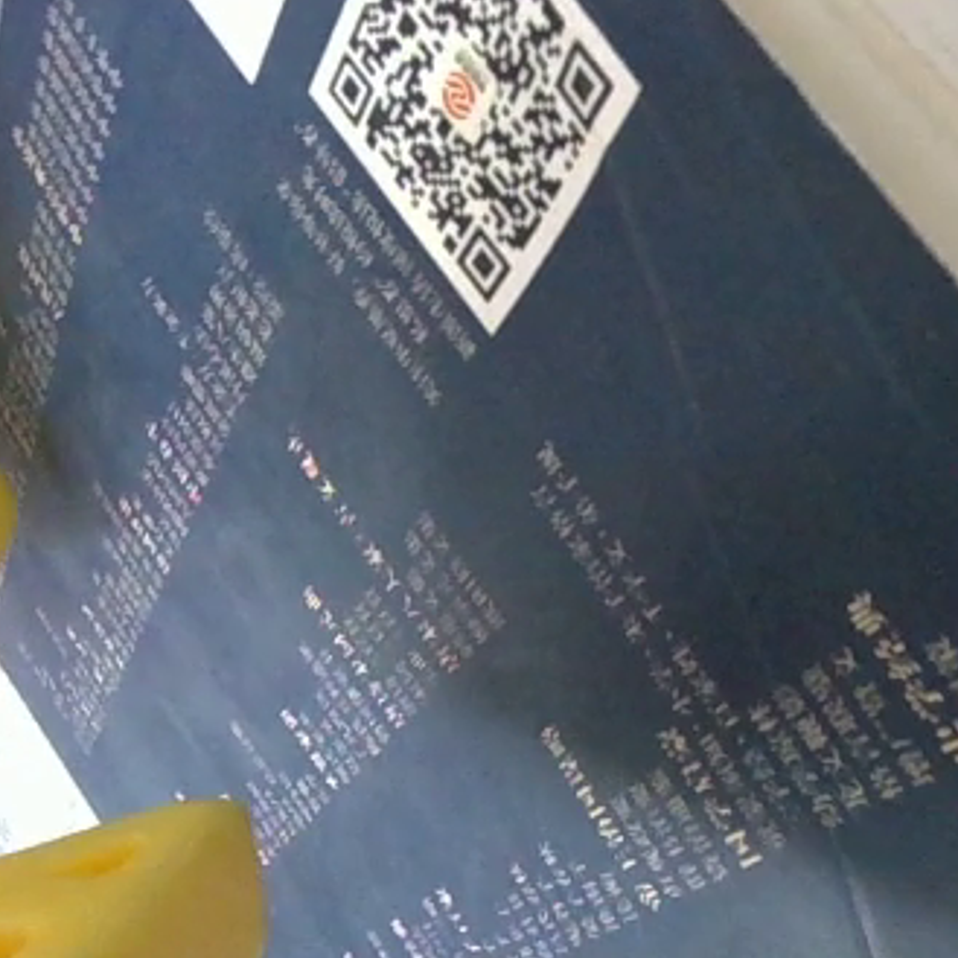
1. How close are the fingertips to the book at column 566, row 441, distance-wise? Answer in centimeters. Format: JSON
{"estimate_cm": 3.6}
